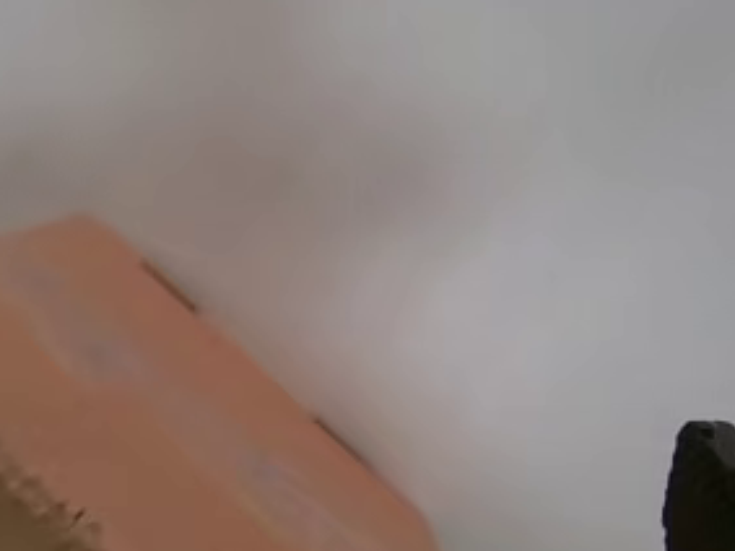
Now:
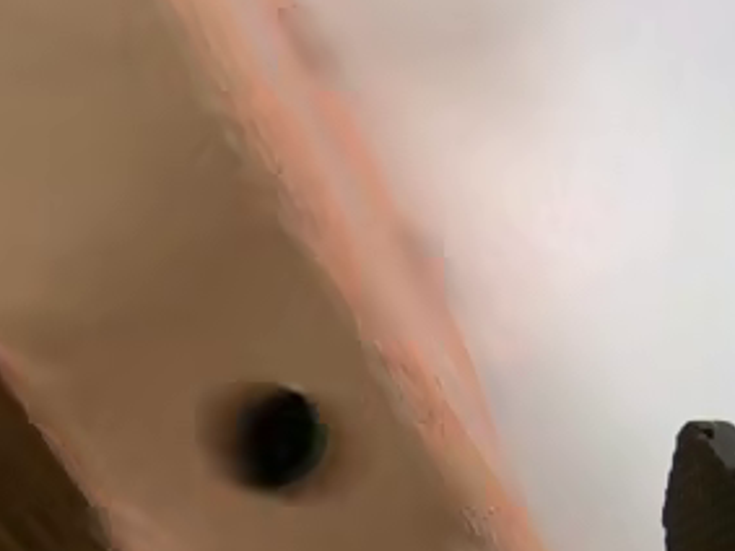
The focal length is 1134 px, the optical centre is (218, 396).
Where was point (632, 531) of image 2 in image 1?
out of view
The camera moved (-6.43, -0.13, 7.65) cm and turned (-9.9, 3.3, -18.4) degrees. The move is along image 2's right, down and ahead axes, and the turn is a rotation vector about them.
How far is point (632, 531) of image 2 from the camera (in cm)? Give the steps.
Same point in image 1: out of view, so can't triangulate
Depth ≈ 40.4 cm
